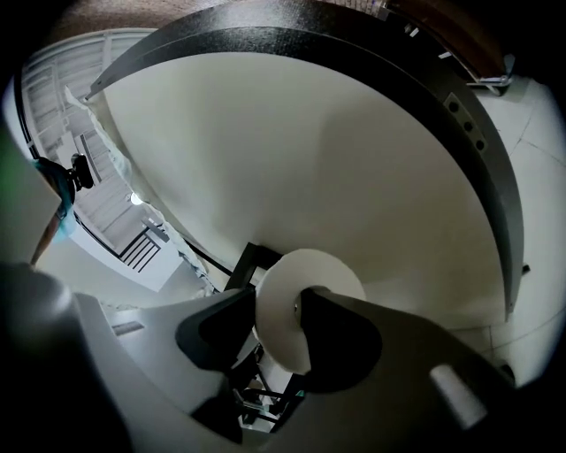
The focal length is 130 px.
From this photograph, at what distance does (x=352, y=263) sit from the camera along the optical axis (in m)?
0.143

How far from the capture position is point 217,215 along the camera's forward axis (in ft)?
0.666

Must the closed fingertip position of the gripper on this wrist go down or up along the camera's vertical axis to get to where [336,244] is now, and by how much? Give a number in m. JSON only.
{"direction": "up", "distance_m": 0.033}

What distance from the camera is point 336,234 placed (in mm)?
119

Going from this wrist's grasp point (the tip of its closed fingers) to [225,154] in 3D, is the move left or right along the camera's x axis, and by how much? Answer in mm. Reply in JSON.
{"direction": "left", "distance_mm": 39}

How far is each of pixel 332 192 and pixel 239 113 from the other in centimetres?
7.9

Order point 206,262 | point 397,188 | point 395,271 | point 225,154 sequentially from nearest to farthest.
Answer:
1. point 397,188
2. point 225,154
3. point 395,271
4. point 206,262

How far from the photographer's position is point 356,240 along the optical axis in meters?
0.112

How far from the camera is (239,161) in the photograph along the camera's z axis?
99mm

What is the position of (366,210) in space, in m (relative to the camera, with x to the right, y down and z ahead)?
(0.059, -0.010, 0.084)

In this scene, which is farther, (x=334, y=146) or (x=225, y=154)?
(x=225, y=154)

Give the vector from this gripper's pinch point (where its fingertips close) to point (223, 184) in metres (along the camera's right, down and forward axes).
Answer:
(-0.055, -0.095, 0.026)

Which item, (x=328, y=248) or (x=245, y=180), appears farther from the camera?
(x=328, y=248)

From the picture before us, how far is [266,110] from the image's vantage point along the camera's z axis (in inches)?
2.39

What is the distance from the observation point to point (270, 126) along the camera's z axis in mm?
68

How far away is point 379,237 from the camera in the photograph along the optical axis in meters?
0.096

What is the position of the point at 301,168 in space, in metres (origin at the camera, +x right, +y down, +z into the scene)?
(0.012, -0.036, 0.083)

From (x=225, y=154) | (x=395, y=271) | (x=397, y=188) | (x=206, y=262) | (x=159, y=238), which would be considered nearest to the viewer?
(x=397, y=188)

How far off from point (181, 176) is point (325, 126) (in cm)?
19.4

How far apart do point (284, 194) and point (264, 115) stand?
5.8cm

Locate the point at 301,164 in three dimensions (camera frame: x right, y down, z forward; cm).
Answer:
(1.2, -3.8, 8.0)

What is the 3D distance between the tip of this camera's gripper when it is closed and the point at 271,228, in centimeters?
7.3

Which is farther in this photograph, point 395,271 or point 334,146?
point 395,271

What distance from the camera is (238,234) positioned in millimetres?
230

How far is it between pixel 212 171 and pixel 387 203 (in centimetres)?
15.2

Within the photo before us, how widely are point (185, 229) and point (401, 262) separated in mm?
727
